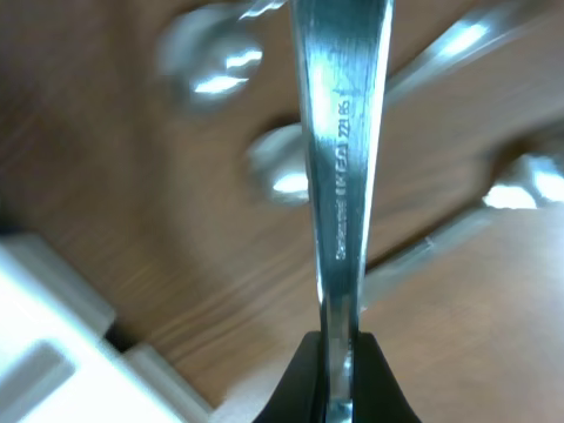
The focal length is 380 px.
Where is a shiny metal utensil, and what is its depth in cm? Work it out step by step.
Pixel: (210, 53)
Opposite edges: (168, 27), (259, 63)
Size in the image = sqrt((259 - 168)**2 + (63 - 27)**2) = 98 px
Physical size ~ 5.2 cm
Distance = focal length * physical size / size in the image = 380 * 5.2 / 98 = 20.2 cm
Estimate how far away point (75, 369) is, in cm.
22.0
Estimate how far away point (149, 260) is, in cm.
24.7
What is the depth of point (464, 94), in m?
0.202
